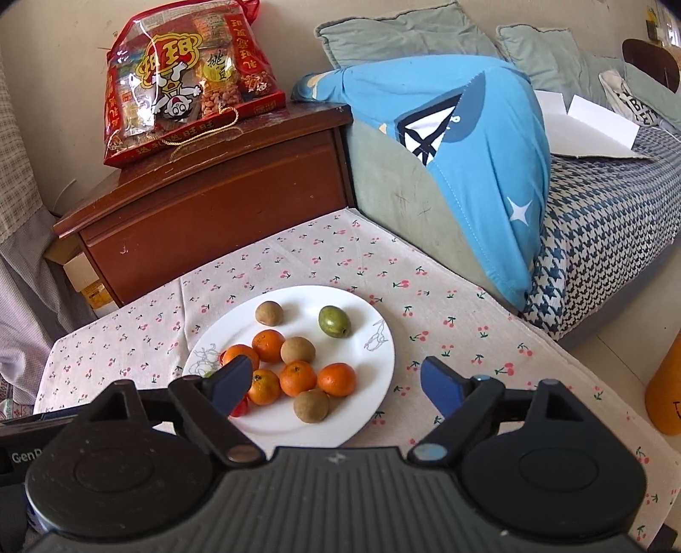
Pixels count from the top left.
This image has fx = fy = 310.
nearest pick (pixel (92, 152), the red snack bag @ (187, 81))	red snack bag @ (187, 81)
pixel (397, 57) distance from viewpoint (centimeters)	55.9
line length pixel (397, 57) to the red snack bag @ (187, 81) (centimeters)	44.5
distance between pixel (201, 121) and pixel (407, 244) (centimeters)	46.0
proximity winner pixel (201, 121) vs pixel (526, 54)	pixel (201, 121)
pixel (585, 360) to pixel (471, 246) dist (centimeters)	48.9
